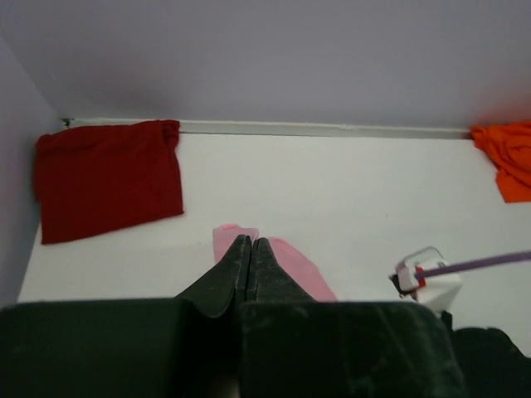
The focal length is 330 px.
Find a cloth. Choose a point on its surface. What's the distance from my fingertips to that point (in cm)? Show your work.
Where the fingertips would meet: at (255, 239), depth ~ 14.9 cm
Cloth: at (104, 178), depth ~ 58.7 cm
Forward = object depth - fingertip depth = 58.7 - 14.9 = 43.8 cm
Right of the fingertips ~ -29.2 cm
Down from the fingertips ~ -6.2 cm
Distance = sqrt(forward**2 + right**2 + down**2) = sqrt(43.8**2 + (-29.2)**2 + (-6.2)**2) = 53.0 cm
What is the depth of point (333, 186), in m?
0.66
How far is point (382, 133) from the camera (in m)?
0.74
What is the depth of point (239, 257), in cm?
10.9
